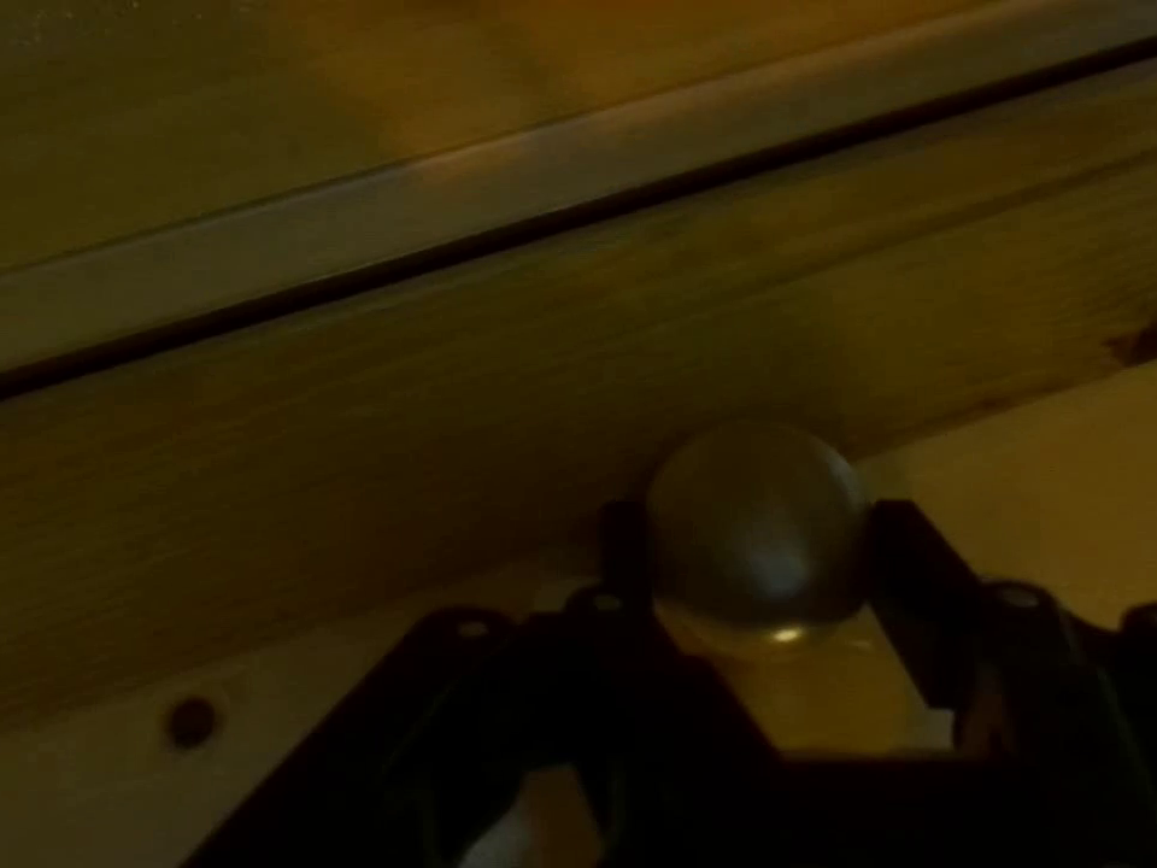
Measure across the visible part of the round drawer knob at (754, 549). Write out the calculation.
True span ≈ 4.2 cm
Endpoints: (748, 628), (765, 419)
Apparent span = √((765 - 748)² + (628 - 419)²) = 210 px
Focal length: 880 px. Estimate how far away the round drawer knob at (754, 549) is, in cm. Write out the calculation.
Distance = focal length × true span / apparent span = 880 × 4.2 / 210 = 17.6 cm
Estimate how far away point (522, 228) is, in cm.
25.4
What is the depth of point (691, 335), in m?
0.20
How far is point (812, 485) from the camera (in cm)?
16.8
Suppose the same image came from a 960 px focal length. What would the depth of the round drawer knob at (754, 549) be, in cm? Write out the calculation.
Distance = focal length × true span / apparent span = 960 × 4.2 / 210 = 19.2 cm
